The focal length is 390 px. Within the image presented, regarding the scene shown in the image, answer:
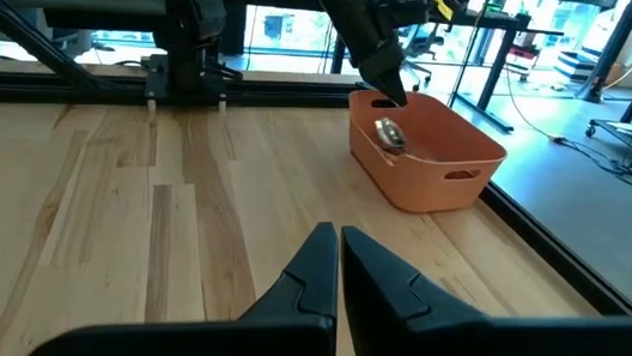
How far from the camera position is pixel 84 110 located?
560 mm

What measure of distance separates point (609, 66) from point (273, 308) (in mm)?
4778

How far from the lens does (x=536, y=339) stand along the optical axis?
36 millimetres

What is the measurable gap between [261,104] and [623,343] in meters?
0.657

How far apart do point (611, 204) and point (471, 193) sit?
241.6 centimetres

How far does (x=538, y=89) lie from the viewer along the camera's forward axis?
3.930 meters

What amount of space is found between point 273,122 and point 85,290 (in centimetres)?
37.8

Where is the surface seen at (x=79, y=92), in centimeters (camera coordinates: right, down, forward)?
(-35.5, -12.7, 57.1)

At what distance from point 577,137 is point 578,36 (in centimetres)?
200.6

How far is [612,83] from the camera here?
400.4 cm

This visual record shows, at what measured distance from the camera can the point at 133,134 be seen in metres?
0.523

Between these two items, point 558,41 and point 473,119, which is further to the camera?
point 558,41

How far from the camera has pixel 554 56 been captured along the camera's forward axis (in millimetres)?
4294

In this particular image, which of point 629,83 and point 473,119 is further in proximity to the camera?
point 629,83

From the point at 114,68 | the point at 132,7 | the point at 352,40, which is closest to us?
the point at 352,40

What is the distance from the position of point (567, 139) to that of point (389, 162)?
10.468 ft

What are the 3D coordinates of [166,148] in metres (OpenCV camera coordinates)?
(-0.196, -0.039, 0.506)

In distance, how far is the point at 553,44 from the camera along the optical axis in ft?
14.057

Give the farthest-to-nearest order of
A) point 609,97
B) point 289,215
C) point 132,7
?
point 609,97 > point 132,7 > point 289,215

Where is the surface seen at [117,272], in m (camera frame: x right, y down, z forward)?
(-0.170, 0.081, 0.329)

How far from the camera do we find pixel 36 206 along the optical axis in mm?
379

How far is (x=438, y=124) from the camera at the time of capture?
57.1cm

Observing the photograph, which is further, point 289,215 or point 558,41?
point 558,41
